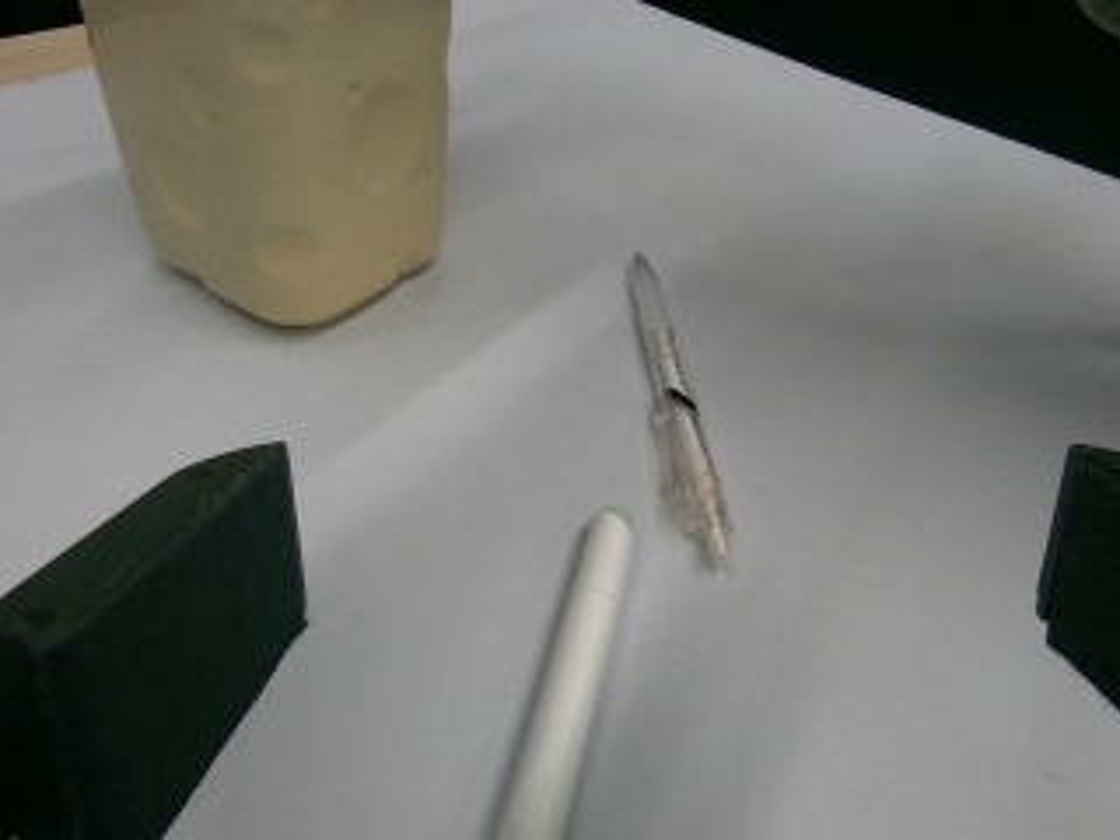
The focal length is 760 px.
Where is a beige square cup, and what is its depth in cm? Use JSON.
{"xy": [274, 96], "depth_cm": 19.5}
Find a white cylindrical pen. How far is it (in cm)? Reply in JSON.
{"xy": [568, 719], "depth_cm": 17.2}
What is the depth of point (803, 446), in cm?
26.4
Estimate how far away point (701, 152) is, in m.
0.409
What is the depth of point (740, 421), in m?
0.267
